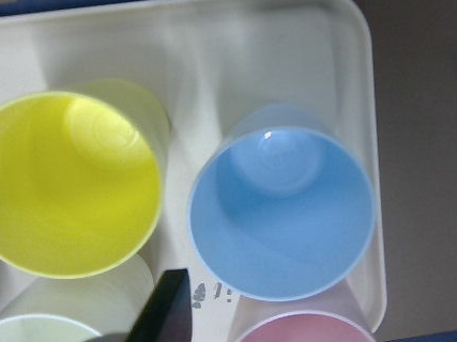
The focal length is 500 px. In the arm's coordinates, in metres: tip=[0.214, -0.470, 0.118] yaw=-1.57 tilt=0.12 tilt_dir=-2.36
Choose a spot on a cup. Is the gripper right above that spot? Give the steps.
Cup: at (60, 172)
Spot straight below the gripper: (306, 160)
Gap right in the image ≈ -0.122 m
Gap up in the image ≈ 0.009 m, after correcting for the viewing angle (in raw pixels, the point is below the landing spot)
Image right, in the arm's axes = (cos(yaw), sin(yaw)) = (cos(-1.57), sin(-1.57)) = (0.001, -1.000)
Image up, in the arm's axes = (-sin(yaw), cos(yaw)) = (1.000, 0.001)
Move = gap right × image right + gap up × image up = -0.122 × (0.001, -1.000) + 0.009 × (1.000, 0.001) = (0.009, 0.122) m
New position = tip + move = (0.214, -0.470) + (0.009, 0.122) = (0.223, -0.348) m
Distance to move = √(0.009² + 0.122²) = 0.122 m
Lined up (within 0.02 m)? 0.122 ≥ 0.02, so no
